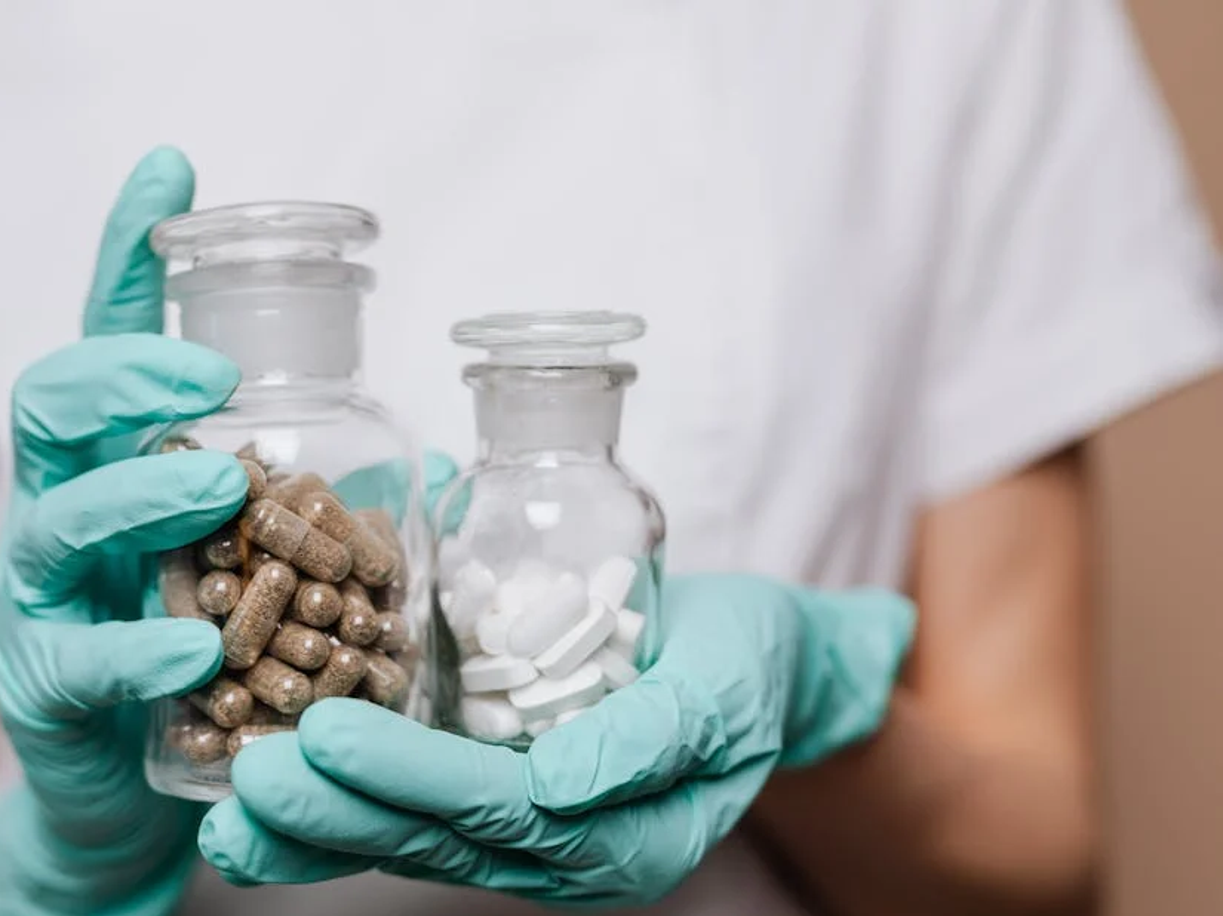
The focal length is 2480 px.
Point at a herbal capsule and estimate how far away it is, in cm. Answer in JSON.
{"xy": [297, 540], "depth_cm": 50.5}
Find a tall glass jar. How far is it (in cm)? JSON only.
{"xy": [301, 503], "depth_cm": 51.4}
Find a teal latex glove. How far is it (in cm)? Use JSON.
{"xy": [92, 644], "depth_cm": 52.9}
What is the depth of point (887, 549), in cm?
68.5
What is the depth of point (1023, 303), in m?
0.68
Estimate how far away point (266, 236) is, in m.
0.52
